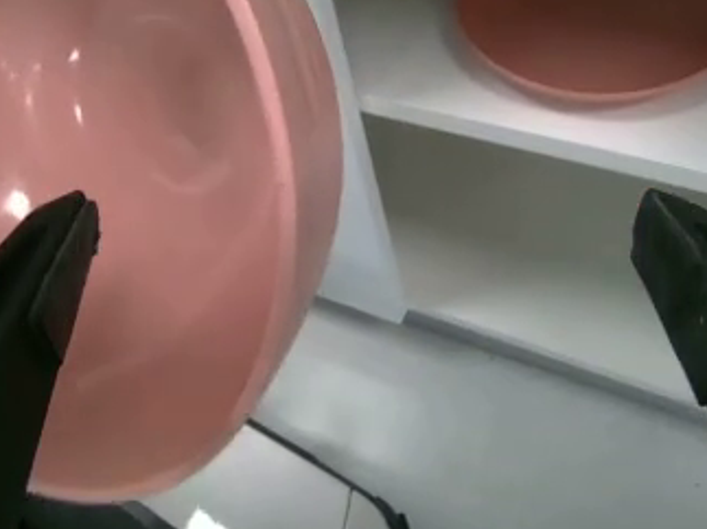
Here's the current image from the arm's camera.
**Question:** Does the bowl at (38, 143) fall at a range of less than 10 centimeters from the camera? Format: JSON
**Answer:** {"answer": false}

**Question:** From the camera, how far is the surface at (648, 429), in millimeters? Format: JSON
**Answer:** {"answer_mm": 705}

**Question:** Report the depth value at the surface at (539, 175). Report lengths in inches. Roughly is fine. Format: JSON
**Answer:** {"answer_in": 27}

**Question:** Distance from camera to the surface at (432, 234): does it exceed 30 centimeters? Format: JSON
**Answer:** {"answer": true}

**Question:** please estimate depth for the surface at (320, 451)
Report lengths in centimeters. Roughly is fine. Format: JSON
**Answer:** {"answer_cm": 76}

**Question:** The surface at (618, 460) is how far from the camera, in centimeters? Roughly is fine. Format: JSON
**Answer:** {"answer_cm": 70}

